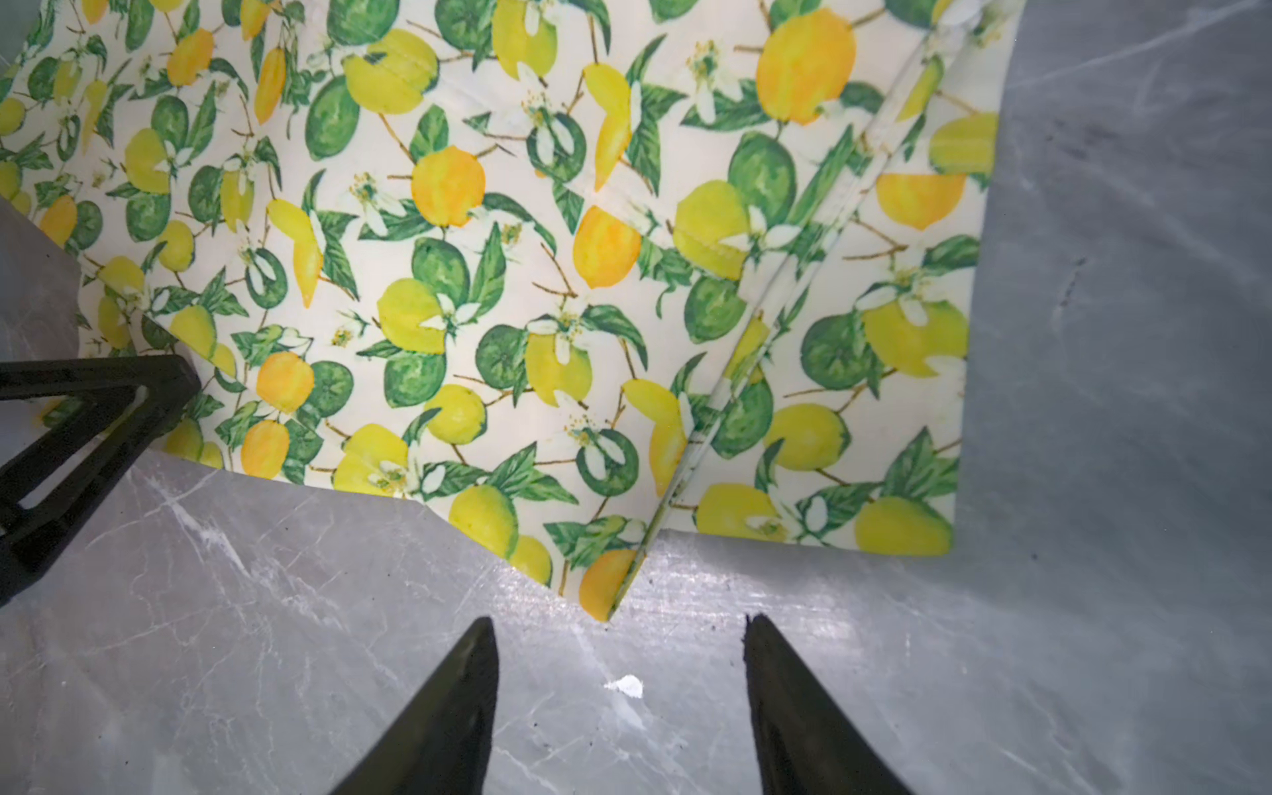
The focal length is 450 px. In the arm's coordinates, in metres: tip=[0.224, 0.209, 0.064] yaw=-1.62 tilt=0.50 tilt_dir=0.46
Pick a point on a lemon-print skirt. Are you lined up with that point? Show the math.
Lemon-print skirt: pixel (550, 266)
Spot straight below the gripper: (667, 548)
Offset right in the image ≈ -0.034 m
Offset up in the image ≈ 0.084 m
Image right, in the arm's axes = (cos(yaw), sin(yaw)) = (cos(-1.62), sin(-1.62)) = (-0.049, -0.999)
Image up, in the arm's axes = (-sin(yaw), cos(yaw)) = (0.999, -0.049)
Move = offset right × image right + offset up × image up = -0.034 × (-0.049, -0.999) + 0.084 × (0.999, -0.049) = (0.086, 0.030) m
Goal = tip + move = (0.224, 0.209) + (0.086, 0.030) = (0.310, 0.239) m
Length of the move = √(0.086² + 0.030²) = 0.091 m
Lined up (within 0.02 m)? 0.091 ≥ 0.02, so no
